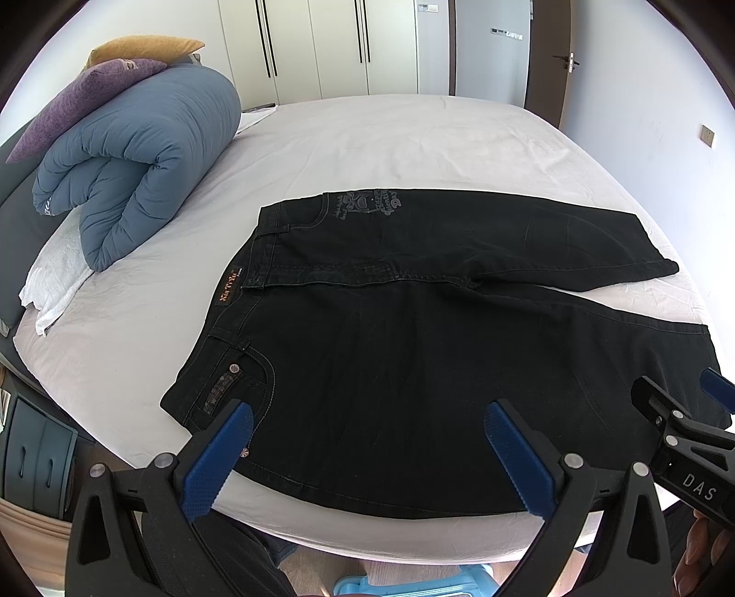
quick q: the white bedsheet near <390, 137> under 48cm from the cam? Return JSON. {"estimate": false}
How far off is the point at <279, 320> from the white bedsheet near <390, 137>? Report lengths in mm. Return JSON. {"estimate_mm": 617}
